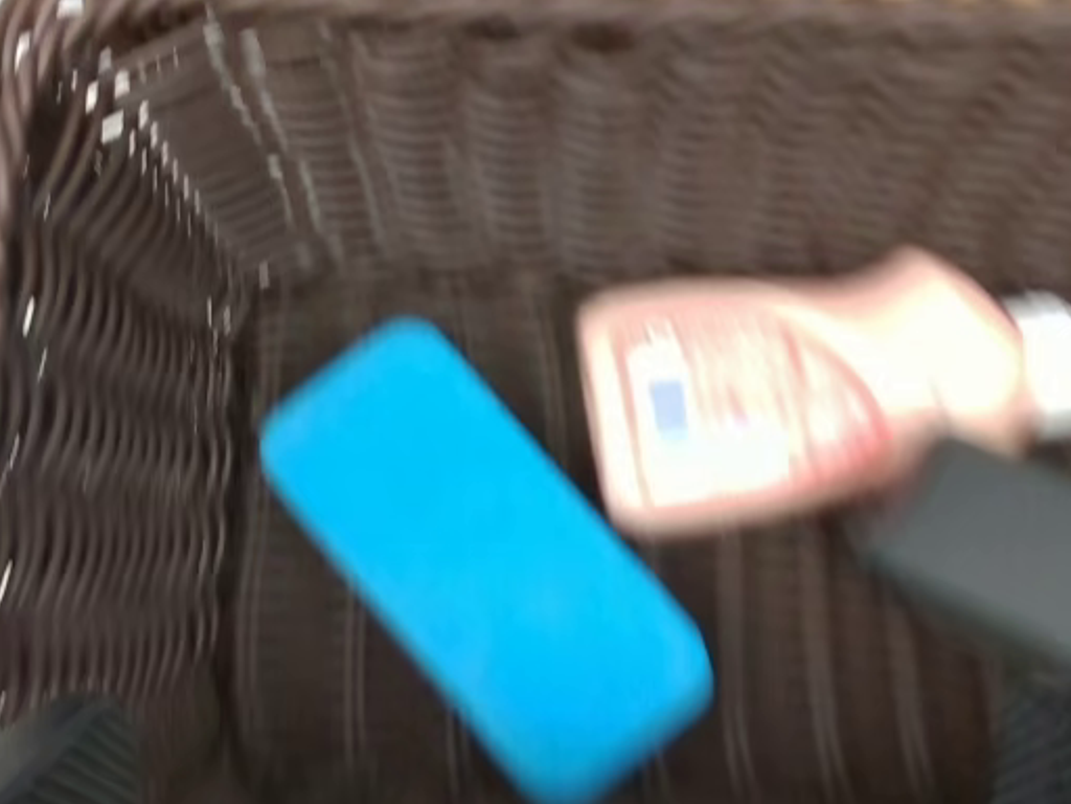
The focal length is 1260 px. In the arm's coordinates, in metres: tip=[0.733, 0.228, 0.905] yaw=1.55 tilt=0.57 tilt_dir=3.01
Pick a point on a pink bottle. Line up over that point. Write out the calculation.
Pink bottle: at (793, 396)
Spot straight below the gripper: (495, 672)
Offset right in the image ≈ 0.063 m
Offset up in the image ≈ 0.058 m
Image right, in the arm's axes = (cos(yaw), sin(yaw)) = (cos(1.55), sin(1.55)) = (0.021, 1.000)
Image up, in the arm's axes = (-sin(yaw), cos(yaw)) = (-1.000, 0.021)
Move = offset right * image right + offset up * image up = 0.063 * (0.021, 1.000) + 0.058 * (-1.000, 0.021) = (-0.057, 0.064) m
Target = tip + move = (0.733, 0.228) + (-0.057, 0.064) = (0.676, 0.292) m
Length of the move = sqrt((-0.057)^2 + 0.064^2) = 0.086 m
Lined up before the move (within 0.02 m)? 0.086 >= 0.02, so no
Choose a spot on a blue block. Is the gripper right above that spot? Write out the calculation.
Blue block: at (482, 564)
Spot straight below the gripper: (495, 672)
Offset right in the image ≈ -0.003 m
Offset up in the image ≈ 0.023 m
Image right, in the arm's axes = (cos(yaw), sin(yaw)) = (cos(1.55), sin(1.55)) = (0.021, 1.000)
Image up, in the arm's axes = (-sin(yaw), cos(yaw)) = (-1.000, 0.021)
Move = offset right * image right + offset up * image up = -0.003 * (0.021, 1.000) + 0.023 * (-1.000, 0.021) = (-0.023, -0.003) m
Target = tip + move = (0.733, 0.228) + (-0.023, -0.003) = (0.710, 0.225) m
Length of the move = sqrt((-0.023)^2 + (-0.003)^2) = 0.023 m
Lined up (within 0.02 m)? 0.023 >= 0.02, so no
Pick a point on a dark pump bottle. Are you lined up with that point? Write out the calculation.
Dark pump bottle: at (1044, 555)
Spot straight below the gripper: (495, 672)
Offset right in the image ≈ 0.096 m
Offset up in the image ≈ 0.022 m
Image right, in the arm's axes = (cos(yaw), sin(yaw)) = (cos(1.55), sin(1.55)) = (0.021, 1.000)
Image up, in the arm's axes = (-sin(yaw), cos(yaw)) = (-1.000, 0.021)
Move = offset right * image right + offset up * image up = 0.096 * (0.021, 1.000) + 0.022 * (-1.000, 0.021) = (-0.020, 0.096) m
Target = tip + move = (0.733, 0.228) + (-0.020, 0.096) = (0.713, 0.324) m
Length of the move = sqrt((-0.020)^2 + 0.096^2) = 0.098 m
Lined up (within 0.02 m)? 0.098 >= 0.02, so no
